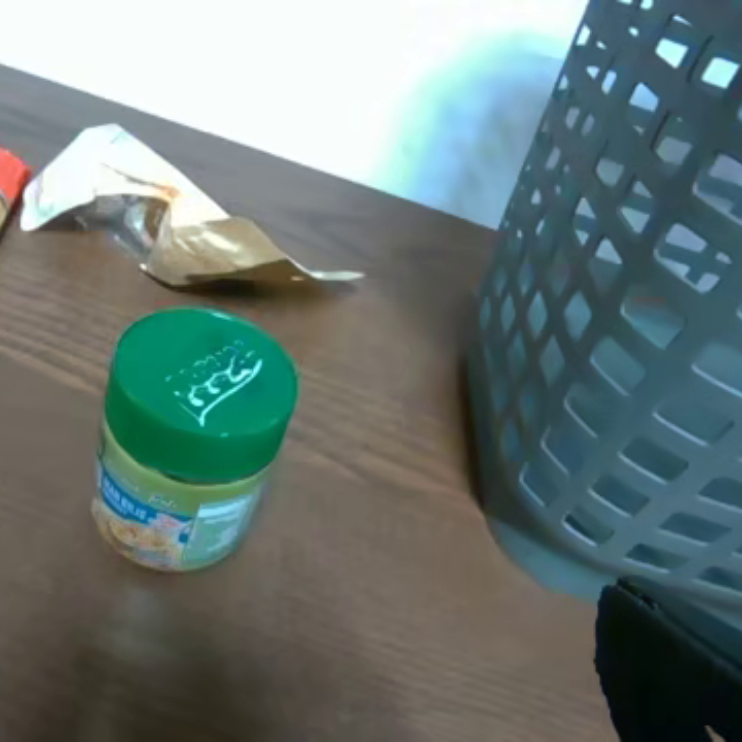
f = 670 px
Quick check: width of the small jar, in m? -> 0.059 m
depth of the small jar
(Unit: m) -> 0.211 m
The small jar length, in m? -> 0.102 m
